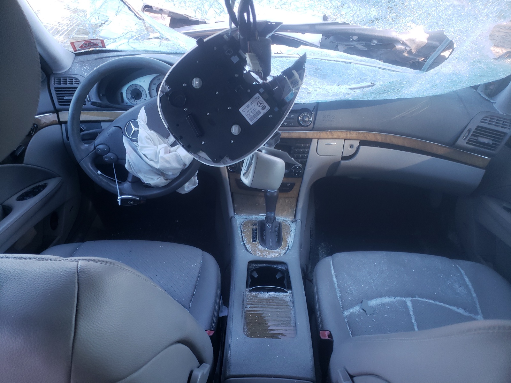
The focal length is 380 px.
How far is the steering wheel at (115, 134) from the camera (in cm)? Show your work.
Endpoints: (108, 61), (150, 198)
Physical size ~ 40.6 cm
Apparent size = sqrt((150 - 108)**2 + (198 - 61)**2) = 143 px
Distance = focal length * physical size / apparent size = 380 * 40.6 / 143 = 107.9 cm
